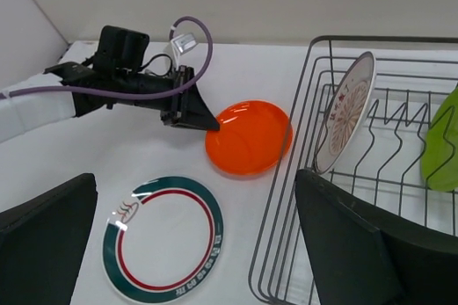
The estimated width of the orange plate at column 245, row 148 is 12 centimeters.
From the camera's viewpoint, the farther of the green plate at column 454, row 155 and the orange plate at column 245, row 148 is the orange plate.
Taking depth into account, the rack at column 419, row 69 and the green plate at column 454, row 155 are 23 centimeters apart.
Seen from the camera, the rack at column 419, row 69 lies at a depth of 59 centimeters.
